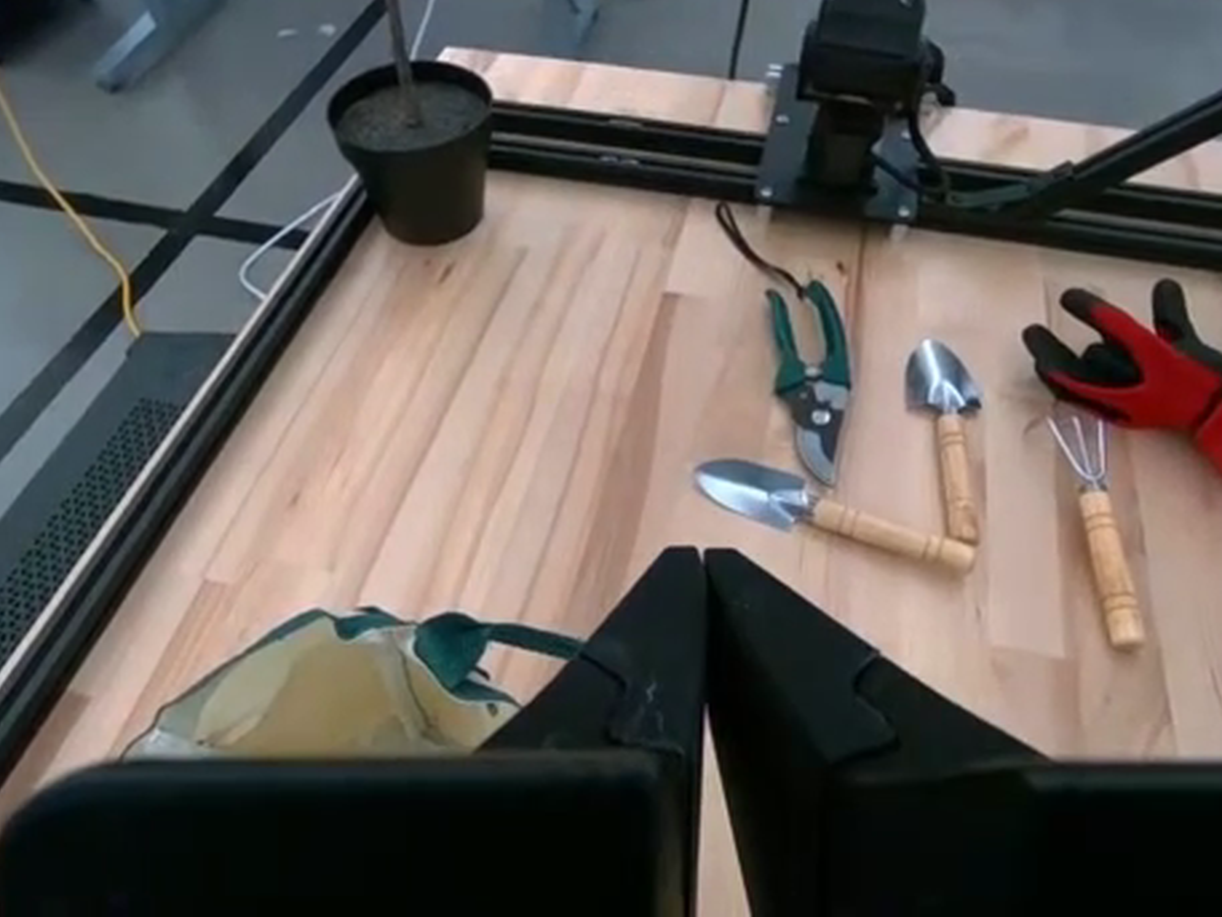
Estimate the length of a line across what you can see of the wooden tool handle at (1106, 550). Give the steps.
True size: about 9.5 cm
Opposite edges: (1093, 489), (1129, 648)
Size in the image = sqrt((1129 - 1093)^2 + (648 - 489)^2) = 163 px
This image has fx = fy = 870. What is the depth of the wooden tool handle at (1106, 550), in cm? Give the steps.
Distance from the camera = focal length * true size / size in the image = 870 * 9.5 / 163 = 50.7 cm
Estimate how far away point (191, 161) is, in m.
2.191
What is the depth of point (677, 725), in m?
0.064
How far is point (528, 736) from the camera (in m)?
0.062
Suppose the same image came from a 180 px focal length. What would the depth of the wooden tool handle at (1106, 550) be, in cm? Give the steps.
Distance from the camera = focal length * true size / size in the image = 180 * 9.5 / 163 = 10.5 cm
